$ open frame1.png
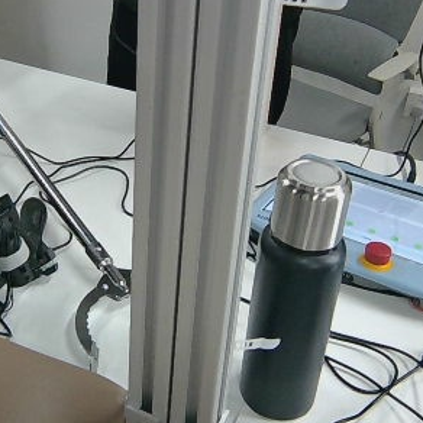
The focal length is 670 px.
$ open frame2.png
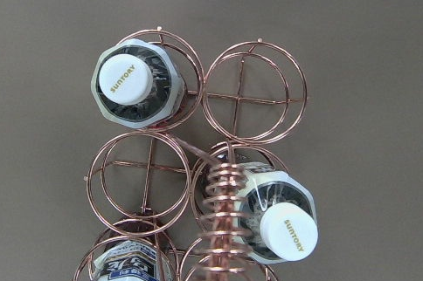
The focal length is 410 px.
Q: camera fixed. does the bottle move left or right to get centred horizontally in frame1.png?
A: left
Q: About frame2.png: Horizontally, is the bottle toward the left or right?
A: left
